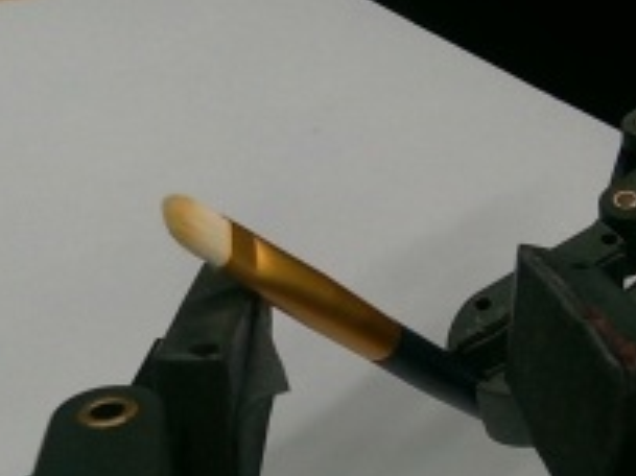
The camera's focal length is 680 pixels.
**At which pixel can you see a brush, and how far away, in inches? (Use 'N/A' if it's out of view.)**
x=289, y=283, 3.1 inches

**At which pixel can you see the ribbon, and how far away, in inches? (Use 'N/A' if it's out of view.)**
N/A

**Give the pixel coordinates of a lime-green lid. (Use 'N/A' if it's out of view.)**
N/A

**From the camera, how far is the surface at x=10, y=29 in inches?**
Around 14.8 inches.

